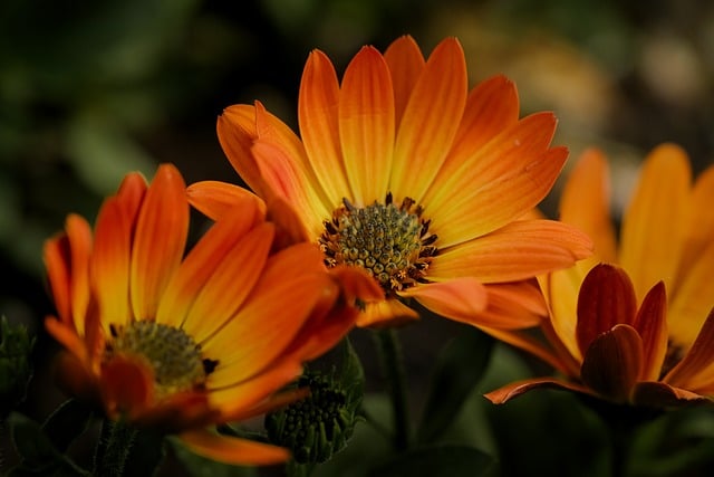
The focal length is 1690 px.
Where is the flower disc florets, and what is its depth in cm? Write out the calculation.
Position in the image: (380, 241)
Edges: (325, 228), (435, 254)
Apparent size = √((435 − 325)² + (254 − 228)²) = 113 px
Physical size ≈ 1.5 cm
Depth = focal length × physical size / apparent size = 1690 × 1.5 / 113 = 22.4 cm
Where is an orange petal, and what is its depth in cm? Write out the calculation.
Position in the image: (430, 121)
Edges: (399, 200), (456, 40)
Apparent size = √((456 − 399)² + (200 − 40)²) = 170 px
Physical size ≈ 2.2 cm
Depth = focal length × physical size / apparent size = 1690 × 2.2 / 170 = 21.9 cm
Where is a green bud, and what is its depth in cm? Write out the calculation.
Position in the image: (320, 412)
Edges: (291, 450), (359, 363)
Apparent size = √((359 − 291)² + (450 − 363)²) = 110 px
Physical size ≈ 1.4 cm
Depth = focal length × physical size / apparent size = 1690 × 1.4 / 110 = 21.5 cm
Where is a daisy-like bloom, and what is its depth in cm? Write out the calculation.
Position in the image: (413, 181)
Edges: (229, 107), (587, 255)
Apparent size = √((587 − 229)² + (255 − 107)²) = 387 px
Physical size ≈ 5.1 cm
Depth = focal length × physical size / apparent size = 1690 × 5.1 / 387 = 22.3 cm
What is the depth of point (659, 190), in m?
0.25
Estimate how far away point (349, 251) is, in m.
0.23
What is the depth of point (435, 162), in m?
0.23
